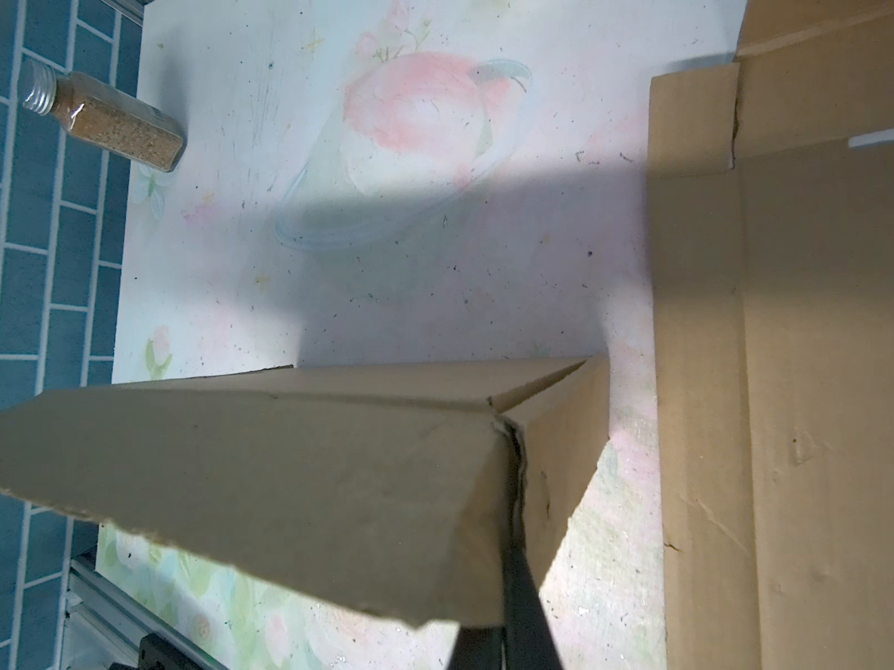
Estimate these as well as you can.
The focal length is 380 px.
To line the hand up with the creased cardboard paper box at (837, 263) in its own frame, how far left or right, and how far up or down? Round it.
Right 18 cm, then up 4 cm.
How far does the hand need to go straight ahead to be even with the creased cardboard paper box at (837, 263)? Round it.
About 13 cm.
